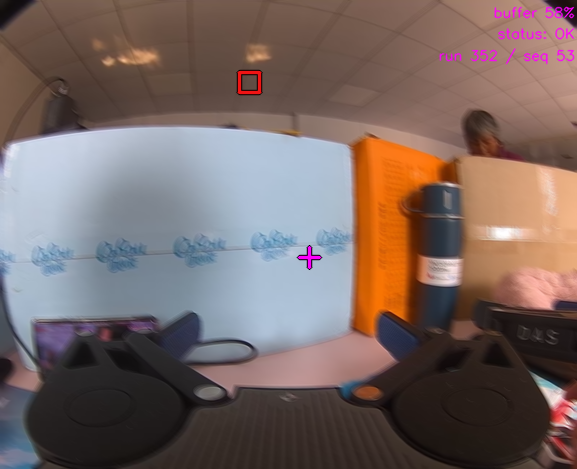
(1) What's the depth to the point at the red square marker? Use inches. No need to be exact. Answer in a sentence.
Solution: The point at the red square marker appears at a camera distance of 108 in.
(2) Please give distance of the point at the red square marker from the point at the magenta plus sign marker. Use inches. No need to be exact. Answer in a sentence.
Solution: The distance of the point at the red square marker from the point at the magenta plus sign marker is about 125 in.
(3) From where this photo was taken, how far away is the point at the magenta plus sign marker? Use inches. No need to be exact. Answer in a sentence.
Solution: The camera is separated from the point at the magenta plus sign marker by 13 in.
